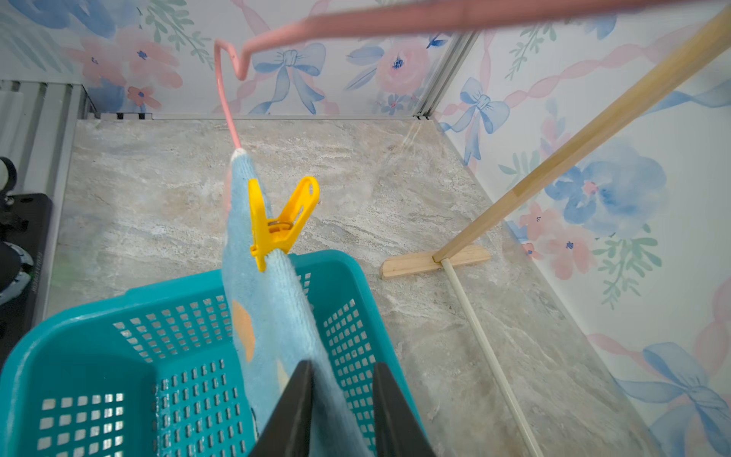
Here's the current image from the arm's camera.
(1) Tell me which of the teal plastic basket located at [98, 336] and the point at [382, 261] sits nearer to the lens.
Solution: teal plastic basket located at [98, 336]
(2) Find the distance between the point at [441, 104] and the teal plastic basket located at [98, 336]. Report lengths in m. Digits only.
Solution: 0.76
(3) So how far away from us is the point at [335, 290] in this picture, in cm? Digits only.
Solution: 29
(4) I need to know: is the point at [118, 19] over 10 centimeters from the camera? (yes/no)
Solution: yes
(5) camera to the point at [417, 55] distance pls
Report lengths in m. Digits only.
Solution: 0.59
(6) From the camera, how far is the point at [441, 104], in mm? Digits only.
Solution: 681
